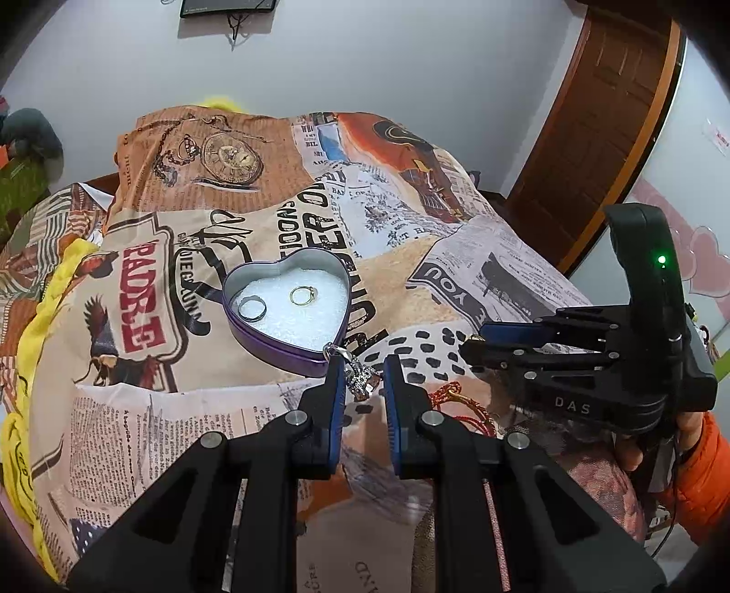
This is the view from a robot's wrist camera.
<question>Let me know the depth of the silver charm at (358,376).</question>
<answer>I'd estimate 14.0 cm.</answer>
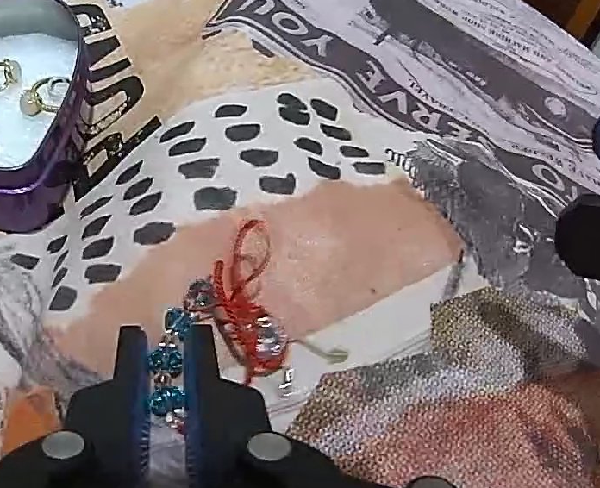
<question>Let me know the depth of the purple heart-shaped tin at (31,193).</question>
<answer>I'd estimate 15.6 cm.</answer>
